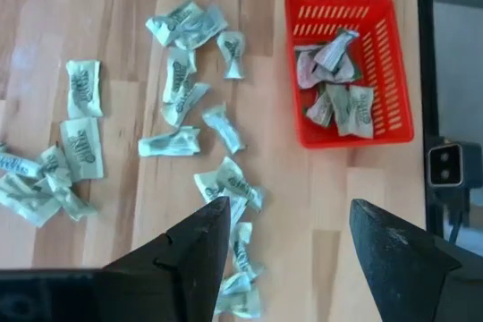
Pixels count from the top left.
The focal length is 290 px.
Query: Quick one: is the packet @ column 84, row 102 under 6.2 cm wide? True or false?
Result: True.
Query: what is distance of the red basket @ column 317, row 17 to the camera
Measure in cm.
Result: Depth: 30.3 cm.
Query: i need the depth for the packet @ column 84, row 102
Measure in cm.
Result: Looks like 29.1 cm.
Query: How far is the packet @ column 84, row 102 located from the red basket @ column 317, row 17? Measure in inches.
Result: Best guess: 10.0 in.
